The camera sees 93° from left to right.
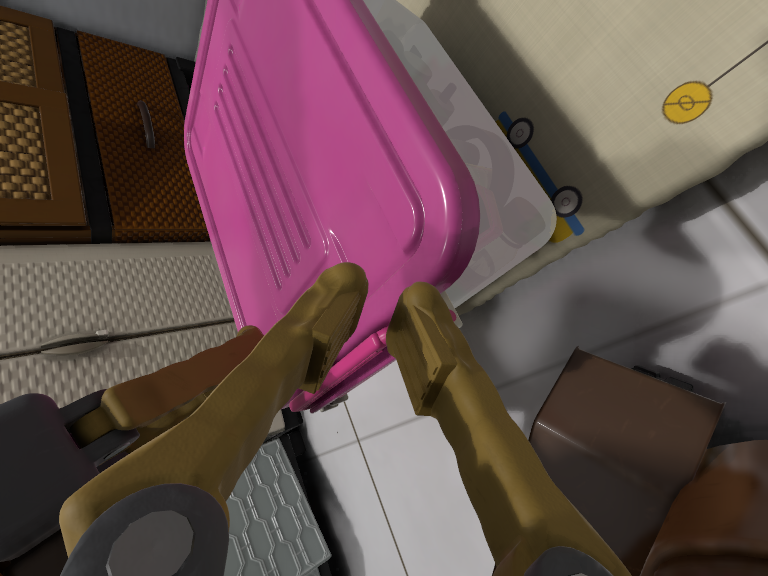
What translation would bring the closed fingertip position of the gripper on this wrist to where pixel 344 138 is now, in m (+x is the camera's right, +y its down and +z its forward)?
(-0.019, -0.087, 0.060)

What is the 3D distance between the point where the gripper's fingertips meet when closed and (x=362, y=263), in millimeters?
68

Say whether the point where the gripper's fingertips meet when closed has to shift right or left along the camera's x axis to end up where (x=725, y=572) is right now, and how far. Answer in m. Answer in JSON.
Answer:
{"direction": "right", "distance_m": 0.134}

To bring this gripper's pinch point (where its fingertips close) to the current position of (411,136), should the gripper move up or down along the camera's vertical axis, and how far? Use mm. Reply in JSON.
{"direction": "up", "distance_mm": 72}

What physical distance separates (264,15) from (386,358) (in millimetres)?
246

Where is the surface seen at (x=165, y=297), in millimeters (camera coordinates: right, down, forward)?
(-448, 19, 743)

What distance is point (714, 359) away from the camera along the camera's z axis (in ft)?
0.92

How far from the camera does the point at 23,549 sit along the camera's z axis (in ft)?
0.40

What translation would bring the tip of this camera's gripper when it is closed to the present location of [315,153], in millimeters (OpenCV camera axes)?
(-39, -88, 83)

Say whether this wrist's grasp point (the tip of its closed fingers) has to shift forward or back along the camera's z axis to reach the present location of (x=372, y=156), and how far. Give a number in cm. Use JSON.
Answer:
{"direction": "forward", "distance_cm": 4.5}

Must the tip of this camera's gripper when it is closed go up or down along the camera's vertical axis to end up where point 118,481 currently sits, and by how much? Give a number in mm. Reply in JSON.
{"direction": "down", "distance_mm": 22}

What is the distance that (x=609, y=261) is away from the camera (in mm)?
329

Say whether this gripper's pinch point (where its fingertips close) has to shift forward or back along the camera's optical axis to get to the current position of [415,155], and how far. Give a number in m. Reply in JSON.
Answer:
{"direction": "forward", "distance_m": 0.020}

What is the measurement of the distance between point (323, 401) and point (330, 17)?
0.756 feet

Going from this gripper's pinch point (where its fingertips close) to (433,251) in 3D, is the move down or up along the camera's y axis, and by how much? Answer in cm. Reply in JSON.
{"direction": "up", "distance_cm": 2.2}

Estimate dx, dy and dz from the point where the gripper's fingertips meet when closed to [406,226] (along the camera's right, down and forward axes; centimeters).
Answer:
(1.3, -3.5, 3.2)

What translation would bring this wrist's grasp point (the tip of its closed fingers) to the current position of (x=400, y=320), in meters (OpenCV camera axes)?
(0.008, 0.005, -0.009)

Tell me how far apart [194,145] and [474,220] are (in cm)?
36.9

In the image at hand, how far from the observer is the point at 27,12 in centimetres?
87.2

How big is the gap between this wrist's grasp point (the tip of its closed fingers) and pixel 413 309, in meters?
0.02
